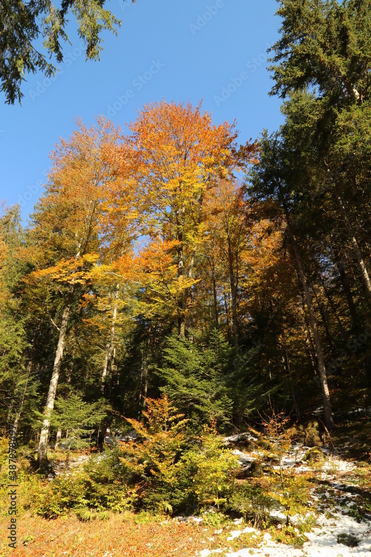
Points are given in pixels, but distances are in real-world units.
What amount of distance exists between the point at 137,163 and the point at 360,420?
13.4 m

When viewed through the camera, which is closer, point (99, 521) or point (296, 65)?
point (99, 521)

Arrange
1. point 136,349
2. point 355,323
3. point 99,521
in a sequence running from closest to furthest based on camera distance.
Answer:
point 99,521 → point 355,323 → point 136,349

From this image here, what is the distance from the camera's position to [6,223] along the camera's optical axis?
87.3ft

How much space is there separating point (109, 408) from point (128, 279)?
7.28 meters

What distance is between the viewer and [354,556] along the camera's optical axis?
4918mm

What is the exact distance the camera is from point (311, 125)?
31.7 ft

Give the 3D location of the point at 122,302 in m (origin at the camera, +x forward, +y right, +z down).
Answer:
(10.01, -2.29, 0.87)

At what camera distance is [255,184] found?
12836 millimetres

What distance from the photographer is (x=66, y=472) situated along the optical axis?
9.54 metres

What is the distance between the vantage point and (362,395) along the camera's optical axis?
12070mm

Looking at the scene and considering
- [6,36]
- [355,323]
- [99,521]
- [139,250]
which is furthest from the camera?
[355,323]

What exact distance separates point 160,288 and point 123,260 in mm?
1797

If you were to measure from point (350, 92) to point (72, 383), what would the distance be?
21.1 meters

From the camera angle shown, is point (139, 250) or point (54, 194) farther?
point (54, 194)

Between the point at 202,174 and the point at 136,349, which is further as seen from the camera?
the point at 136,349

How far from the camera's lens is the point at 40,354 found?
17.7 meters

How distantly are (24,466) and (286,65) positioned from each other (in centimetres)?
1920

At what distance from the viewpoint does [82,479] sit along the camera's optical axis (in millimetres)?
8664

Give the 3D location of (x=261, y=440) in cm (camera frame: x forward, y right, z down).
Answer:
(880, 242, 514)

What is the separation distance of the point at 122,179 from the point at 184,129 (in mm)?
3195

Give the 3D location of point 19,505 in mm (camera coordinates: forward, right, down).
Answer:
(8688, -5217, 7111)

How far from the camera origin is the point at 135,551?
586 centimetres
